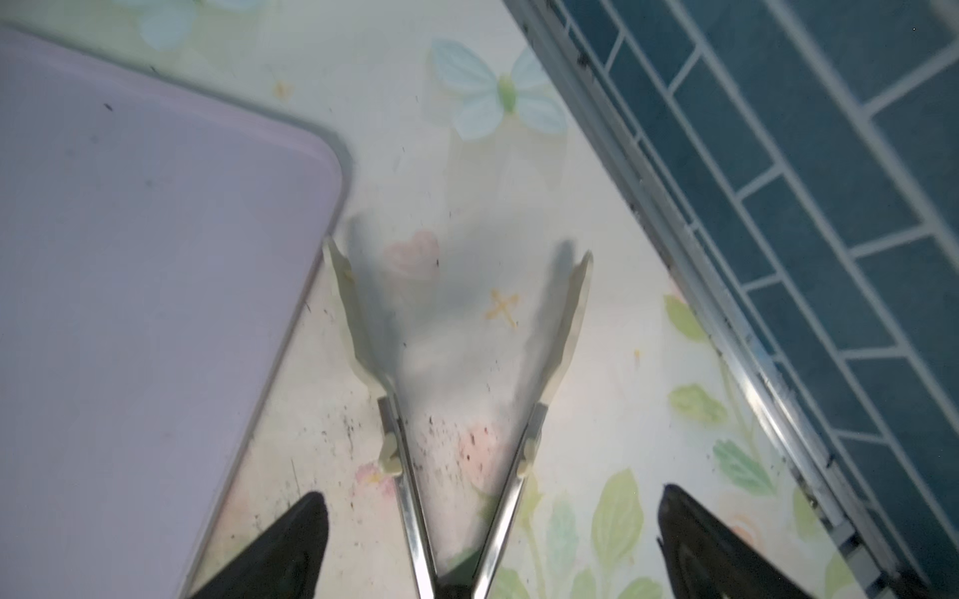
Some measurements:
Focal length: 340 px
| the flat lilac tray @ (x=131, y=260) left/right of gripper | left |
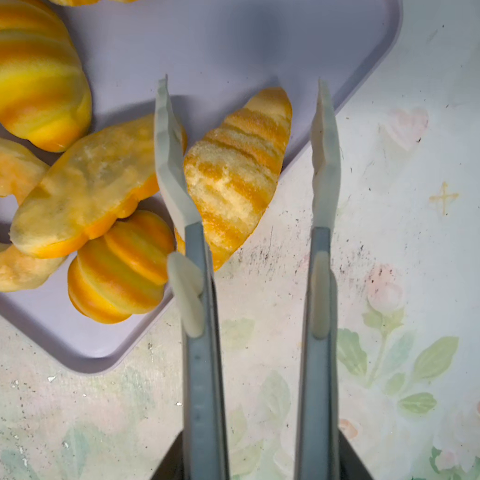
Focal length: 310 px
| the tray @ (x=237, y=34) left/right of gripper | left |
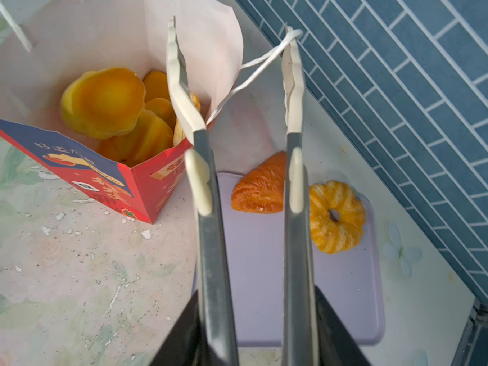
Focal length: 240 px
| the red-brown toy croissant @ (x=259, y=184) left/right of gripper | right |
